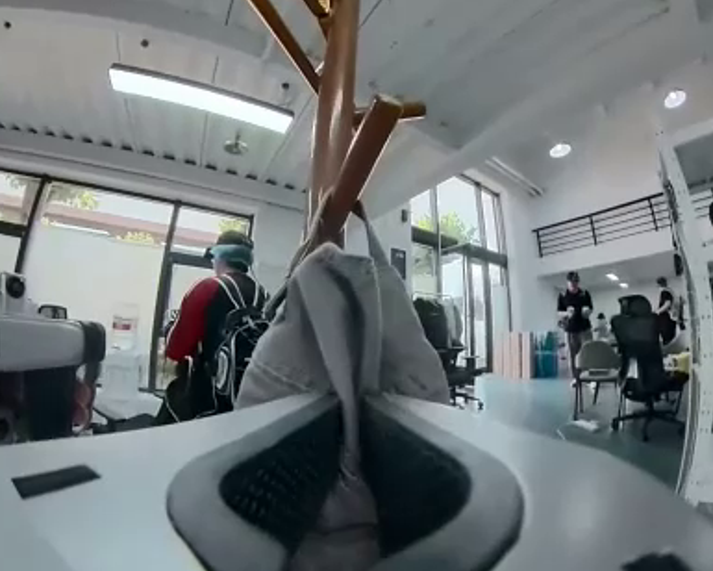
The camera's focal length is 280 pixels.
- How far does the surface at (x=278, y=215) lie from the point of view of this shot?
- About 3440 mm.
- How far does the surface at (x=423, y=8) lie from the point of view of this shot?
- About 1092 mm.
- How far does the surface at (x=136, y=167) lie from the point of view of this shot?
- About 2433 mm.
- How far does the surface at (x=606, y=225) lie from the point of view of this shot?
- About 5243 mm.
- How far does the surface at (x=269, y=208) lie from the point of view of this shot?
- About 3386 mm.
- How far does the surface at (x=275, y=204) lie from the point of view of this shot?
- About 3366 mm.
